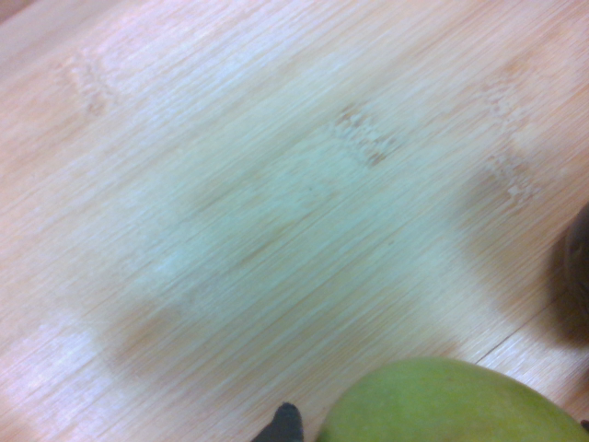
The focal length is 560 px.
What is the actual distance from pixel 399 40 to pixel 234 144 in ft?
0.182

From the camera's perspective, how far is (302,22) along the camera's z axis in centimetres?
15.6

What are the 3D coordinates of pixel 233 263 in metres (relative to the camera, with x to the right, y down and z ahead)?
(-0.017, 0.013, 0.151)

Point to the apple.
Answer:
[451, 406]

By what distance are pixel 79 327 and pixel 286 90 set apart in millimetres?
83

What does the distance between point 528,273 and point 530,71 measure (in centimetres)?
5.8

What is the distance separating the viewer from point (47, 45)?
14.8 centimetres

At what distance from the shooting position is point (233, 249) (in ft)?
0.495

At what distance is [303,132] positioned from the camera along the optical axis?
0.508 ft

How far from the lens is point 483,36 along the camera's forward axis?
0.162 meters

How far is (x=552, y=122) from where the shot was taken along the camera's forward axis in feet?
0.535

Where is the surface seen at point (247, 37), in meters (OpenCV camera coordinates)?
(-0.013, -0.049, 0.154)

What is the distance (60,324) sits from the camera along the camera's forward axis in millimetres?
145

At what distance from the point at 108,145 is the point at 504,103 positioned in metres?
0.111

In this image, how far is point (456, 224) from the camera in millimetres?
158
